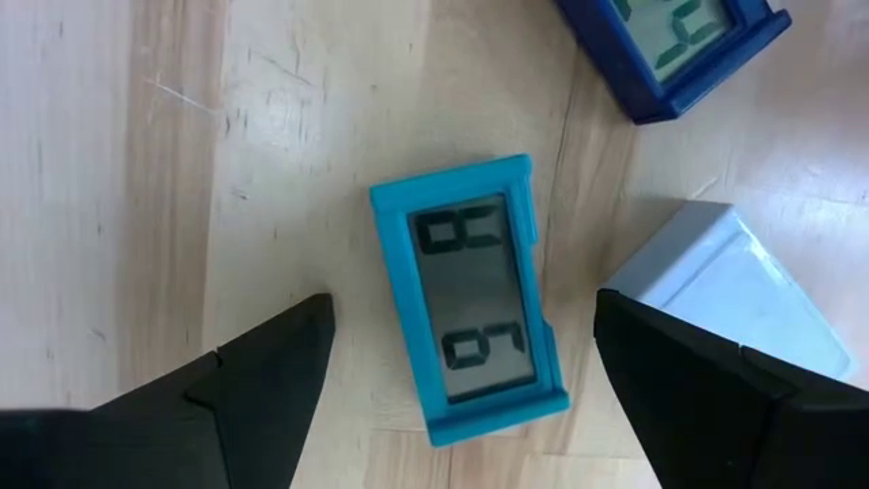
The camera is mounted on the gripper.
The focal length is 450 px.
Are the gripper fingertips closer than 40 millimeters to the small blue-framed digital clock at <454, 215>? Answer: yes
